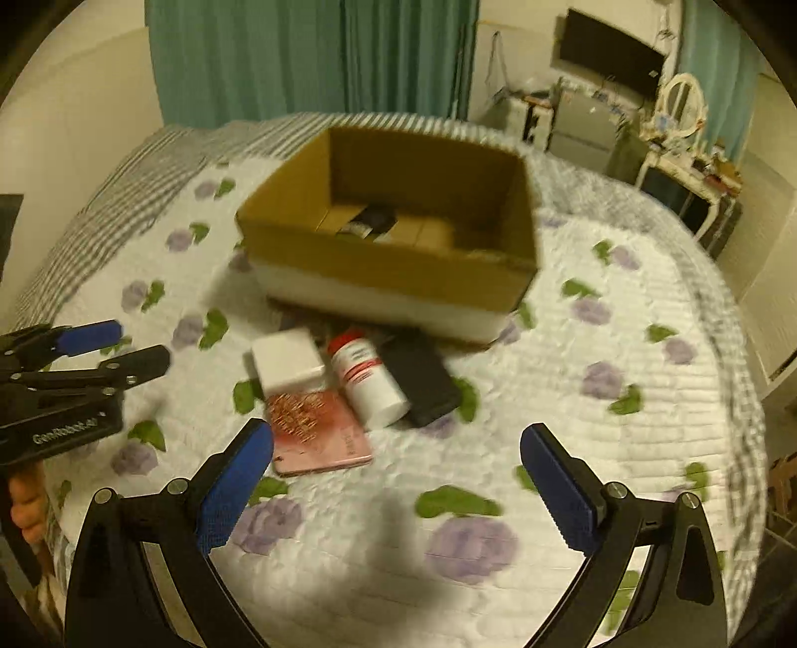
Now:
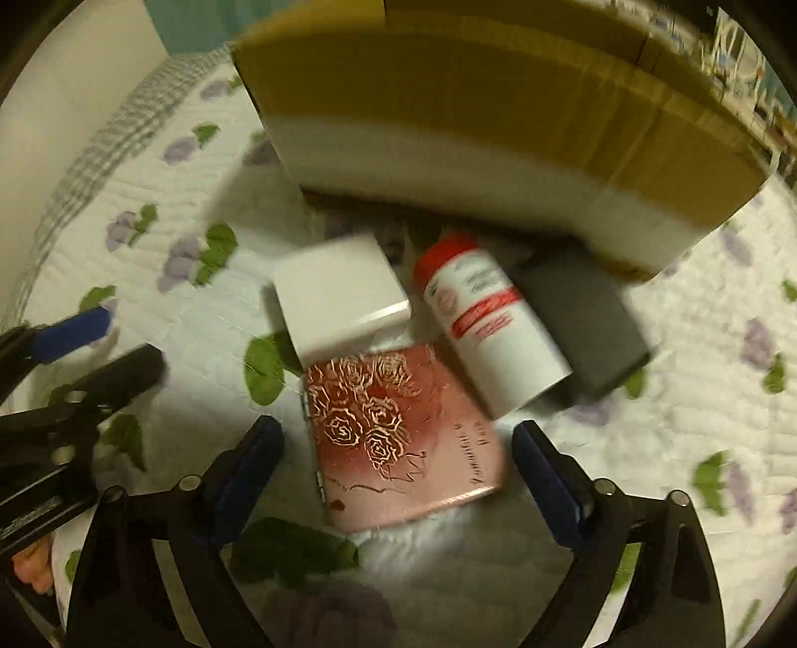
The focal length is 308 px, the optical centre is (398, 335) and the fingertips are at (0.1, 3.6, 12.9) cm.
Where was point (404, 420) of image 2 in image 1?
[316, 424]
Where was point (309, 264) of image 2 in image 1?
[272, 343]
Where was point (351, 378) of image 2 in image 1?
[291, 403]
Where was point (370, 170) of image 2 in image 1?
[306, 293]
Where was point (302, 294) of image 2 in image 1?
[267, 359]
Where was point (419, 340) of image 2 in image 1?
[329, 387]
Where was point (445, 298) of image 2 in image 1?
[341, 363]
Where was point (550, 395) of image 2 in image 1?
[405, 418]
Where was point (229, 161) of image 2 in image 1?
[219, 261]
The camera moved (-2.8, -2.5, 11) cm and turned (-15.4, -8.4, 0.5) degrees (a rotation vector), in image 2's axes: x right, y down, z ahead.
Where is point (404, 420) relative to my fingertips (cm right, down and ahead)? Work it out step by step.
Match in image 1: (316, 424)
Lens distortion: too large to triangulate
Estimated depth ≈ 10.6 cm
Right of the camera = (x - centre x) · depth / focal length = (404 - 398) · 10.6 / 308 = 0.2 cm
Down from the camera = (y - centre y) · depth / focal length = (420 - 335) · 10.6 / 308 = 2.9 cm
Offset = (right, down, depth) - fingertips = (0.2, 2.9, 10.6) - (0.1, 3.6, 12.9) = (0.1, -0.7, -2.3) cm
Between the fingers? maybe
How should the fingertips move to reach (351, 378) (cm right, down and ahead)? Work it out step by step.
Match in image 1: (291, 403)
Lens distortion: too large to triangulate
Estimated depth ≈ 11.7 cm
Right of the camera = (x - centre x) · depth / focal length = (351 - 398) · 11.7 / 308 = -1.8 cm
Down from the camera = (y - centre y) · depth / focal length = (378 - 335) · 11.7 / 308 = 1.6 cm
Offset = (right, down, depth) - fingertips = (-1.8, 1.6, 11.7) - (0.1, 3.6, 12.9) = (-1.9, -2.0, -1.2) cm
Between the fingers? no
